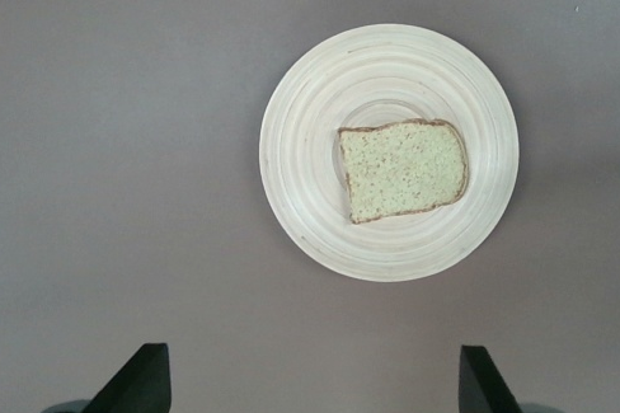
### Do you know how wide the plate @ <380, 74> is? (Unit: millimeters)
305 mm.

